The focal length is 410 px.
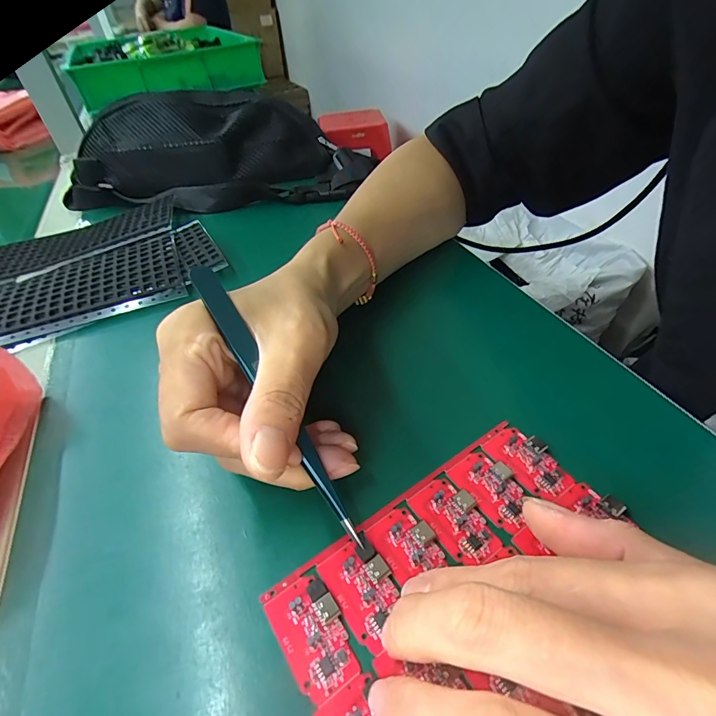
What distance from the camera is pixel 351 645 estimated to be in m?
0.137

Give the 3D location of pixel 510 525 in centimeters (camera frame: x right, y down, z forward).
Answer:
(6.1, 6.7, 16.2)

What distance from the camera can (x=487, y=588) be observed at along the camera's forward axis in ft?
0.322

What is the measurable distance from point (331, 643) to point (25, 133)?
2.762 ft

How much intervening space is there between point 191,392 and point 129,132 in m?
0.411

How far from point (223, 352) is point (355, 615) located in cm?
10.8

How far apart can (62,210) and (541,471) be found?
1.710 ft

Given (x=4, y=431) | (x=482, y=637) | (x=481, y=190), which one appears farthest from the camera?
(x=481, y=190)

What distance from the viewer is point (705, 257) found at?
17.7cm

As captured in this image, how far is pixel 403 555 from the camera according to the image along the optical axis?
0.157m

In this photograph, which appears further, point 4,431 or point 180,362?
point 4,431

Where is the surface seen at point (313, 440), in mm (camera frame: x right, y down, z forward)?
(-19, 35, 173)

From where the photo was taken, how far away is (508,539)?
15.8cm

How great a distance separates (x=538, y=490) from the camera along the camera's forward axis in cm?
17.2

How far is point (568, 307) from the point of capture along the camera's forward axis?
27.60 inches

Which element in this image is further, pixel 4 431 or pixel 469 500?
pixel 4 431

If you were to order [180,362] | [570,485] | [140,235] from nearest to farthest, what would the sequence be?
[180,362]
[570,485]
[140,235]

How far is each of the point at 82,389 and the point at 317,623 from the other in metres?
0.191

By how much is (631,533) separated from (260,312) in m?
0.155

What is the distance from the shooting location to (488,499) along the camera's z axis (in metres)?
0.171

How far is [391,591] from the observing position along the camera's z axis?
0.486 ft

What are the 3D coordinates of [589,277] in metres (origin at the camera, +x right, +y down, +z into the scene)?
(0.396, -0.137, 0.696)
